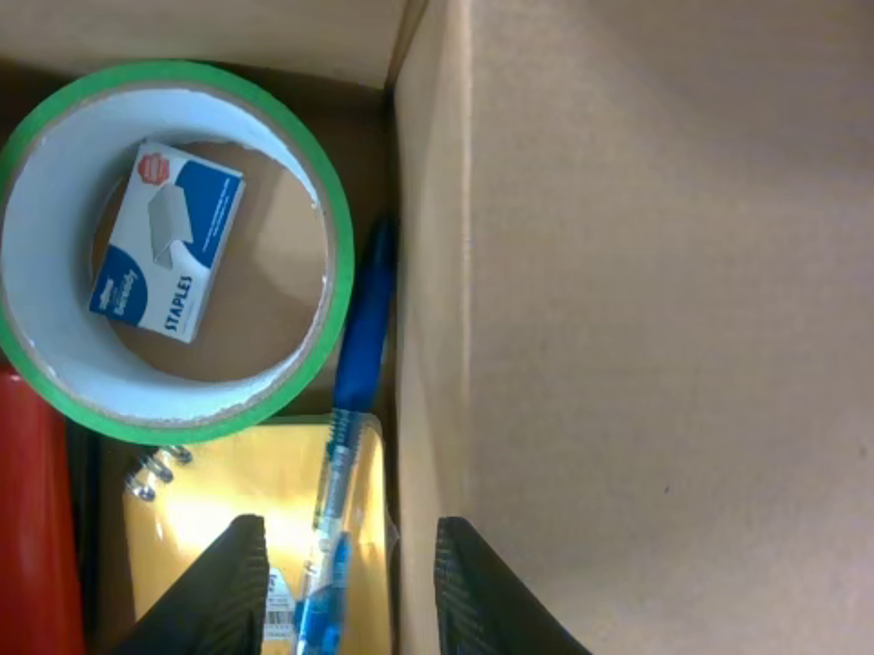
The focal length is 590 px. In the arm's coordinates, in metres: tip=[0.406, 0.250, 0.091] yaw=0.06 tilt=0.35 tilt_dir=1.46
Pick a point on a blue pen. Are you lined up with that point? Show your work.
Blue pen: at (357, 393)
Spot straight below the gripper: (338, 427)
Gap right in the image ≈ 0.006 m
Gap up in the image ≈ 0.010 m
Image right, in the arm's axes = (cos(yaw), sin(yaw)) = (cos(0.06), sin(0.06)) = (0.998, 0.060)
Image up, in the arm's axes = (-sin(yaw), cos(yaw)) = (-0.060, 0.998)
Move = gap right × image right + gap up × image up = 0.006 × (0.998, 0.060) + 0.010 × (-0.060, 0.998) = (0.005, 0.010) m
Target = tip + move = (0.406, 0.250) + (0.005, 0.010) = (0.411, 0.260) m
Distance to move = √(0.005² + 0.010²) = 0.011 m
Lined up (within 0.02 m)? 0.011 < 0.02, so yes
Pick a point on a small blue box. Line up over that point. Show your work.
Small blue box: at (164, 241)
Spot straight below the gripper: (338, 427)
Gap right in the image ≈ -0.050 m
Gap up in the image ≈ 0.053 m
Image right, in the arm's axes = (cos(yaw), sin(yaw)) = (cos(0.06), sin(0.06)) = (0.998, 0.060)
Image up, in the arm's axes = (-sin(yaw), cos(yaw)) = (-0.060, 0.998)
Move = gap right × image right + gap up × image up = -0.050 × (0.998, 0.060) + 0.053 × (-0.060, 0.998) = (-0.053, 0.050) m
Target = tip + move = (0.406, 0.250) + (-0.053, 0.050) = (0.353, 0.300) m
Distance to move = √((-0.053)² + 0.050²) = 0.073 m
Lined up to begin with (within 0.02 m)? 0.073 ≥ 0.02, so no
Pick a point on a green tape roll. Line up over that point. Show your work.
Green tape roll: at (295, 312)
Spot straight below the gripper: (338, 427)
Gap right in the image ≈ -0.012 m
Gap up in the image ≈ 0.032 m
Image right, in the arm's axes = (cos(yaw), sin(yaw)) = (cos(0.06), sin(0.06)) = (0.998, 0.060)
Image up, in the arm's axes = (-sin(yaw), cos(yaw)) = (-0.060, 0.998)
Move = gap right × image right + gap up × image up = -0.012 × (0.998, 0.060) + 0.032 × (-0.060, 0.998) = (-0.014, 0.031) m
Target = tip + move = (0.406, 0.250) + (-0.014, 0.031) = (0.392, 0.281) m
Distance to move = √((-0.014)² + 0.031²) = 0.034 m
Lined up to begin with (within 0.02 m)? 0.034 ≥ 0.02, so no
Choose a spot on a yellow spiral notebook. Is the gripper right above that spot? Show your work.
Yellow spiral notebook: at (204, 519)
Spot straight below the gripper: (338, 427)
Gap right in the image ≈ -0.039 m
Gap up in the image ≈ -0.030 m
Image right, in the arm's axes = (cos(yaw), sin(yaw)) = (cos(0.06), sin(0.06)) = (0.998, 0.060)
Image up, in the arm's axes = (-sin(yaw), cos(yaw)) = (-0.060, 0.998)
Move = gap right × image right + gap up × image up = -0.039 × (0.998, 0.060) + (-0.030) × (-0.060, 0.998) = (-0.037, -0.032) m
Target = tip + move = (0.406, 0.250) + (-0.037, -0.032) = (0.369, 0.218) m
Distance to move = √((-0.037)² + (-0.032)²) = 0.049 m
Lined up (within 0.02 m)? 0.049 ≥ 0.02, so no
